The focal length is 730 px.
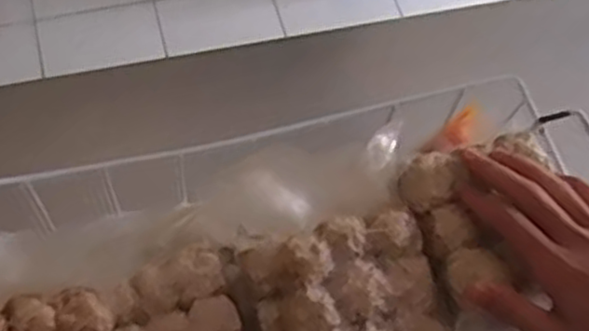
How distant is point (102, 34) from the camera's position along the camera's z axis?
187.0cm

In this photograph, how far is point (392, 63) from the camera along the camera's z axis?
2.712 ft

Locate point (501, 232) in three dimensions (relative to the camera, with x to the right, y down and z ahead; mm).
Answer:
(141, 46, 517)

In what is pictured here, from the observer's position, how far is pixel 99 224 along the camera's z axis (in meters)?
0.606

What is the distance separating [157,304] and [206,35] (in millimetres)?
1250

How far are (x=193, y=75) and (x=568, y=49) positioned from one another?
1.364 feet

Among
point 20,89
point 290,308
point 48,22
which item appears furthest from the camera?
point 48,22

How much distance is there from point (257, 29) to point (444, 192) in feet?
4.338

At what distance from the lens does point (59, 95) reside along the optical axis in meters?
0.787

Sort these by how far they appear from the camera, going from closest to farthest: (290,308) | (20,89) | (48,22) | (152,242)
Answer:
1. (290,308)
2. (152,242)
3. (20,89)
4. (48,22)

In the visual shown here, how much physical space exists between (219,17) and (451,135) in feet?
4.042

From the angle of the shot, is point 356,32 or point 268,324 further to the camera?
point 356,32

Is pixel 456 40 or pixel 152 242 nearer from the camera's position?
pixel 152 242

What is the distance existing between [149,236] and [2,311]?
0.144m

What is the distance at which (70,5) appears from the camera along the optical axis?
6.212 feet

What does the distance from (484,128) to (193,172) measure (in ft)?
0.821

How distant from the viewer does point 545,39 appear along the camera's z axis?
2.792 feet

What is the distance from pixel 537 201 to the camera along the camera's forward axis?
1.712ft

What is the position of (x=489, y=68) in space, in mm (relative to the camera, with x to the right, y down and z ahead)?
(210, -104, 828)

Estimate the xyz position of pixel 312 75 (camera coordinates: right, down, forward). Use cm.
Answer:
(1.9, -9.8, 80.6)

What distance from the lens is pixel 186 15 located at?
1.767 meters

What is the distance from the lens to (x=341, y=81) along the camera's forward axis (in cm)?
80.5

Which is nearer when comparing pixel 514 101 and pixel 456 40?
pixel 514 101
